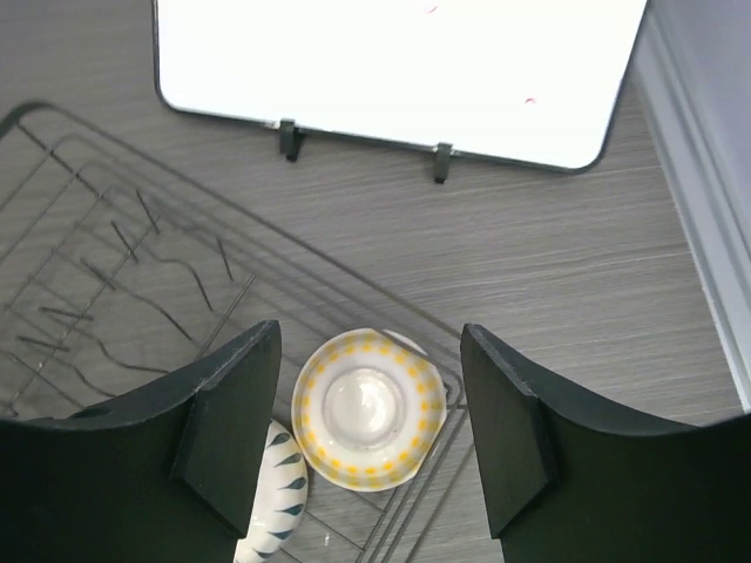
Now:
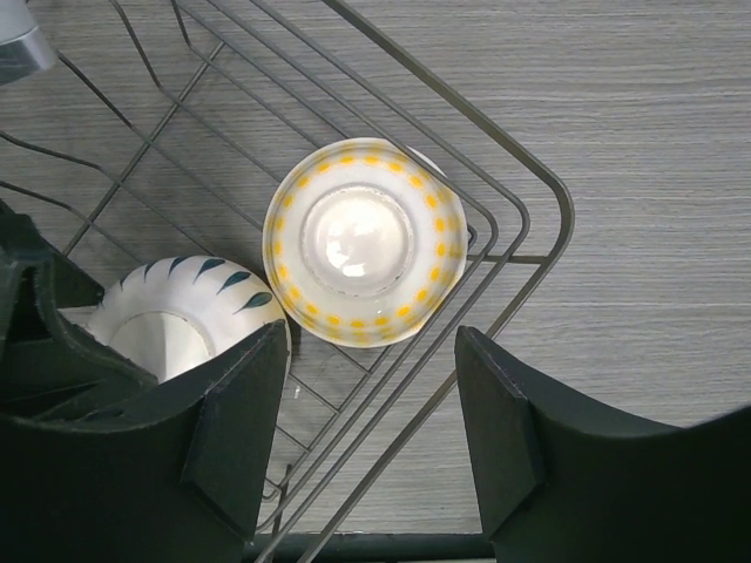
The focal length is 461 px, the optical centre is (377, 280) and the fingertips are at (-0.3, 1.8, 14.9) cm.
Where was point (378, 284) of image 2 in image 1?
[382, 437]
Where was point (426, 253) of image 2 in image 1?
[413, 410]
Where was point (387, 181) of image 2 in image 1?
[380, 362]
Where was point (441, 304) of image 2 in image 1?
[431, 447]
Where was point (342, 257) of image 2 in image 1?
[354, 420]
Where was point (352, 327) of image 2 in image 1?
[366, 474]
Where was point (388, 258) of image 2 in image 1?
[387, 417]
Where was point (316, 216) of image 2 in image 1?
[332, 393]
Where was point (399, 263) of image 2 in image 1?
[395, 420]
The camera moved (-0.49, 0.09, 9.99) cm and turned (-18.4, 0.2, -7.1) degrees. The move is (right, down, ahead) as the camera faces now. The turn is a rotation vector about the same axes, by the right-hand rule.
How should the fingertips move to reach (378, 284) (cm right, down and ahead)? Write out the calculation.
In image 1: (382, 437)
Lens distortion: small
With the camera's turn undone = (382, 437) rotated by (18.4, -0.2, 7.1) degrees = (371, 283)
Disparity in x = 371 - 378 = -7 px, too small to triangulate
Depth ≈ 22.2 cm
Right of the camera = (x - centre x) * depth / focal length = (378 - 377) * 22.2 / 461 = 0.0 cm
Down from the camera = (y - centre y) * depth / focal length = (284 - 280) * 22.2 / 461 = 0.2 cm
From the fingertips = (right, down, depth) - fingertips = (0.0, 0.2, 22.2) - (-0.3, 1.8, 14.9) = (0.3, -1.6, 7.3) cm
Would closing now pinch that exact spot? no
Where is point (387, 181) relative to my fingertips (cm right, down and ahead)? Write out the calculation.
In image 1: (380, 362)
Lens distortion: small
With the camera's turn undone = (380, 362) rotated by (18.4, -0.2, 7.1) degrees = (377, 213)
Disparity in y = 213 - 181 = 32 px
Pixels from centre = 213 - 280 = -67 px
Depth = (focal length * move down - pixels from centre * move ahead) / disparity = (461 * 0.09 - (-67) * 9.99) / 32 = (41.49 - (-669.33)) / 32 = 710.82 / 32 = 22.2 cm
Right of the camera = (x - centre x) * depth / focal length = (387 - 377) * 22.2 / 461 = 0.5 cm
Down from the camera = (y - centre y) * depth / focal length = (181 - 280) * 22.2 / 461 = -4.8 cm
From the fingertips = (right, down, depth) - fingertips = (0.5, -4.8, 22.2) - (-0.3, 1.8, 14.9) = (0.8, -6.6, 7.3) cm
Would closing now pinch that exact spot? no
